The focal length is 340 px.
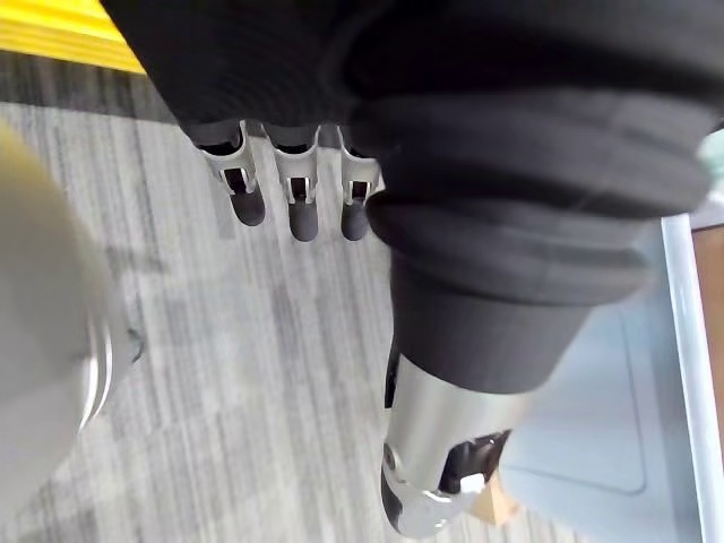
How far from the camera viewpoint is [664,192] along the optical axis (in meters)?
0.057

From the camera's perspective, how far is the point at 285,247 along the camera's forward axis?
2.109ft

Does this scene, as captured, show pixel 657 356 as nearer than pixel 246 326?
Yes

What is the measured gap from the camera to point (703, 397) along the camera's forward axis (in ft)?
1.262

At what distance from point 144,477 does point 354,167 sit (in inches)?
22.06

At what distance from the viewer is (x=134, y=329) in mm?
495

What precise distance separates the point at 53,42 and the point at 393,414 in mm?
486

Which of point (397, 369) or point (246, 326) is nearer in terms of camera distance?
point (397, 369)

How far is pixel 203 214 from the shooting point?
56.9cm

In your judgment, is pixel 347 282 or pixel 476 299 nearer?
pixel 476 299

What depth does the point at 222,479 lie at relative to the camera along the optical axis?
529mm

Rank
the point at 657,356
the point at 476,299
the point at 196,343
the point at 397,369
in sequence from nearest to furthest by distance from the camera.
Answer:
1. the point at 476,299
2. the point at 397,369
3. the point at 657,356
4. the point at 196,343

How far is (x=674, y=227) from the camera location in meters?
0.379

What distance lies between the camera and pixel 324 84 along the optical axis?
2.77 inches

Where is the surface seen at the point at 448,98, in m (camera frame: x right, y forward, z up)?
(0.012, 0.053, 0.029)

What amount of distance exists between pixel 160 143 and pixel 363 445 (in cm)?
64.1

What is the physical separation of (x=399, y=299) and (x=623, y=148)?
0.047 m

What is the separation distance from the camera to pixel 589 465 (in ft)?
1.713

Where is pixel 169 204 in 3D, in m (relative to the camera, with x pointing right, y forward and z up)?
(-0.316, 0.542, 0.123)

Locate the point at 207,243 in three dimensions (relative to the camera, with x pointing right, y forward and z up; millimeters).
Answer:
(-268, 568, 64)

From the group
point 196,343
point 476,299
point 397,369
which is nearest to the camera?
point 476,299

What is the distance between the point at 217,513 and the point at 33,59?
27.50 inches

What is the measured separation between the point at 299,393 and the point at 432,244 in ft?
1.992
